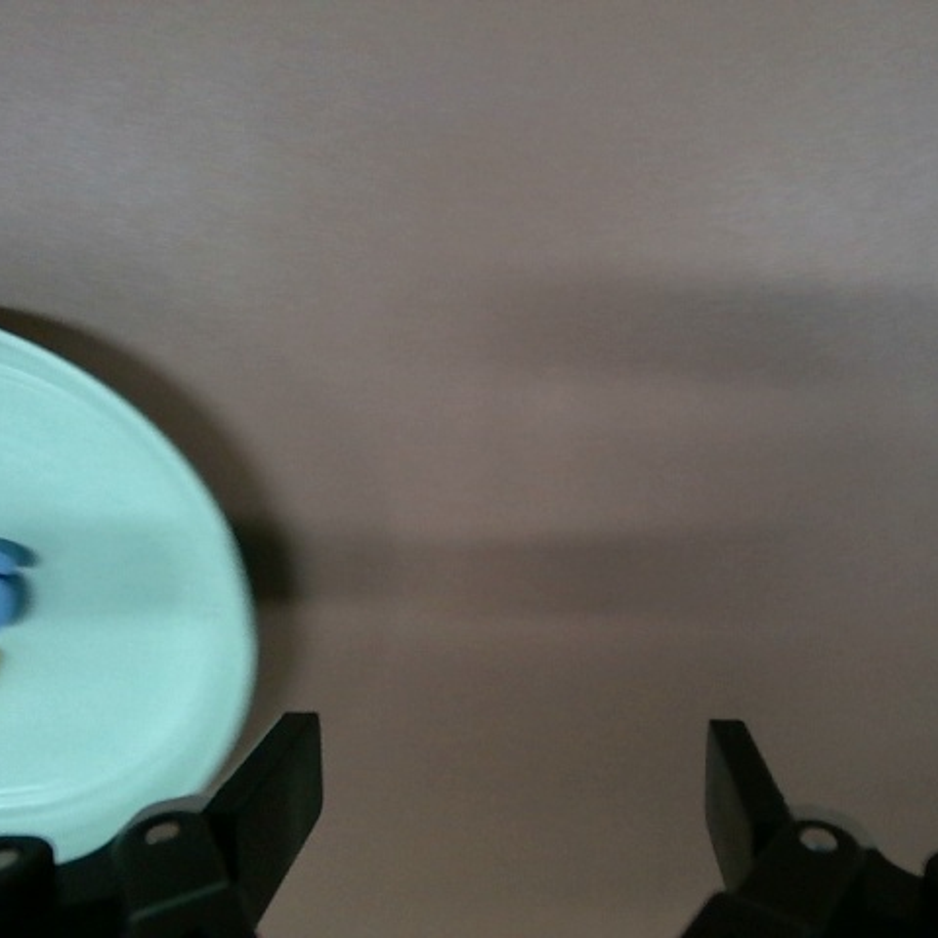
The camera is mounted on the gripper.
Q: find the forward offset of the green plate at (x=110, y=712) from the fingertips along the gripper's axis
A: Looks like 102 mm.
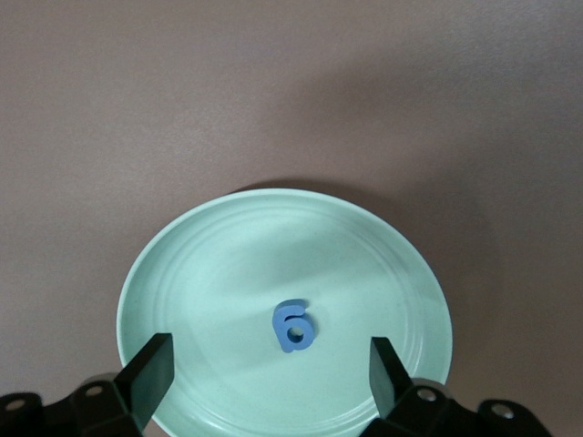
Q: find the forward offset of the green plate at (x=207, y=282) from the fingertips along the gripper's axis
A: Looks like 63 mm.
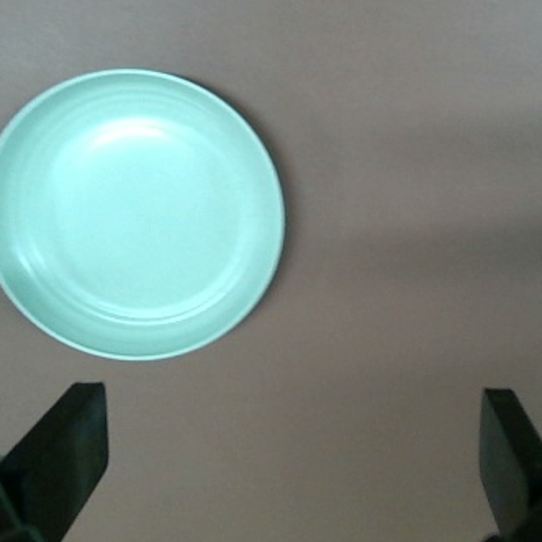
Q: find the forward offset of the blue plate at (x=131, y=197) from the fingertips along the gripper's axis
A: Looks like 282 mm.
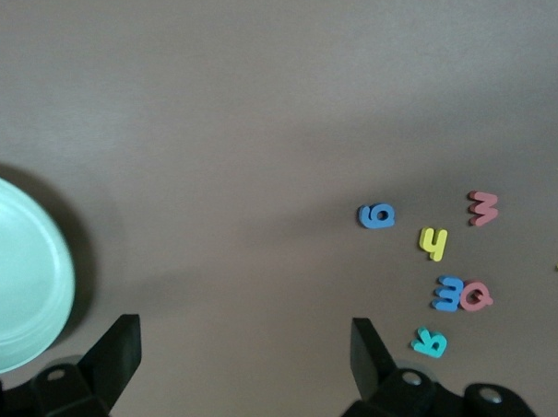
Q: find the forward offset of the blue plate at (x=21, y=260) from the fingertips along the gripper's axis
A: Looks like 168 mm.
